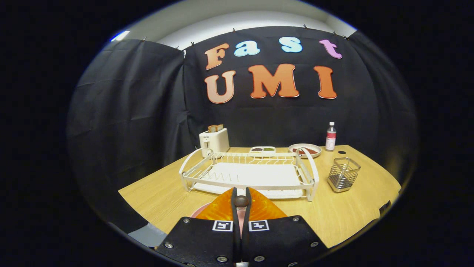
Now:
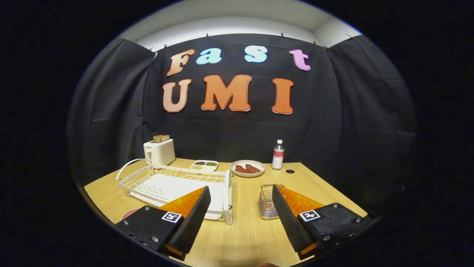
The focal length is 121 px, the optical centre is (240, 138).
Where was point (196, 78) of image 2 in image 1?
[239, 69]
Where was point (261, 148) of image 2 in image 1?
[311, 132]
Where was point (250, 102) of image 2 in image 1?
[298, 88]
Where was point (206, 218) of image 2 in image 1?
[286, 199]
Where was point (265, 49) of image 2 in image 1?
[297, 40]
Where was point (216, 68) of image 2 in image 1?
[258, 59]
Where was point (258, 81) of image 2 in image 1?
[301, 69]
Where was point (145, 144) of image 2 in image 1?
[201, 135]
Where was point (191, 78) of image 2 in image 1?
[235, 70]
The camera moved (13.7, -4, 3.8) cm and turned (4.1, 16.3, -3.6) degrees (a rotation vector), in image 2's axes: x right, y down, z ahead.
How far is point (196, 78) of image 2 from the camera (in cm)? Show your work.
Same point in image 1: (239, 69)
Lens distortion: too large to triangulate
Depth ≈ 77.8 cm
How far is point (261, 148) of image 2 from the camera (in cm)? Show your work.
Same point in image 1: (311, 132)
Lens distortion: too large to triangulate
Depth ≈ 81.9 cm
